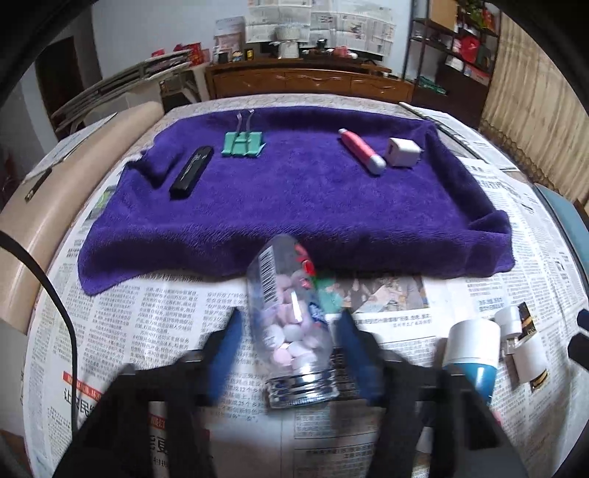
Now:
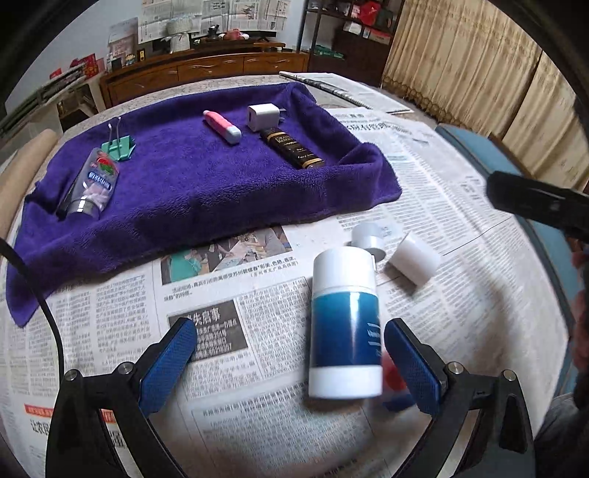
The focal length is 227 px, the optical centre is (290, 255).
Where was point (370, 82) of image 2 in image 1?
[471, 123]
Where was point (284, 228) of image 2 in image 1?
[423, 280]
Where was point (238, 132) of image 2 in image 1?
[382, 164]
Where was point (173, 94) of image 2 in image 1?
[298, 101]
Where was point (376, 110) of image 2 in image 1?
[492, 166]
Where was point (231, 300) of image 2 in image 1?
hidden
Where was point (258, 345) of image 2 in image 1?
hidden
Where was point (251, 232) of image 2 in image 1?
[395, 278]
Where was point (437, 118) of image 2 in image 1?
[528, 173]
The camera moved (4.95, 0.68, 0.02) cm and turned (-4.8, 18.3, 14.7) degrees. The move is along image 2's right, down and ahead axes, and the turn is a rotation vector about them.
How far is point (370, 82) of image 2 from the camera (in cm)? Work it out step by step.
Match in image 1: (471, 123)
Lens distortion: too large to triangulate
Depth ~ 194.9 cm
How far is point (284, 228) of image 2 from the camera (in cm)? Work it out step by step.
Match in image 1: (423, 280)
Lens distortion: too large to triangulate
Depth ~ 15.7 cm
